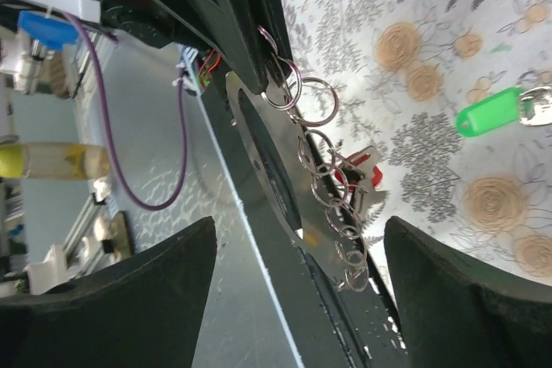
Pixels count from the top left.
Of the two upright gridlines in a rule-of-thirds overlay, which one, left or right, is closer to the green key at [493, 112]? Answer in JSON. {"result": "right"}
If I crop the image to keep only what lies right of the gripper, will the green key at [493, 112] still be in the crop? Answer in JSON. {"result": "yes"}
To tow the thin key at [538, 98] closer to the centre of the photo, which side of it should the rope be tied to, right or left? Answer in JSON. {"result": "left"}
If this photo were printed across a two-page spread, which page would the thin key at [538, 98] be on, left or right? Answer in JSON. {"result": "right"}
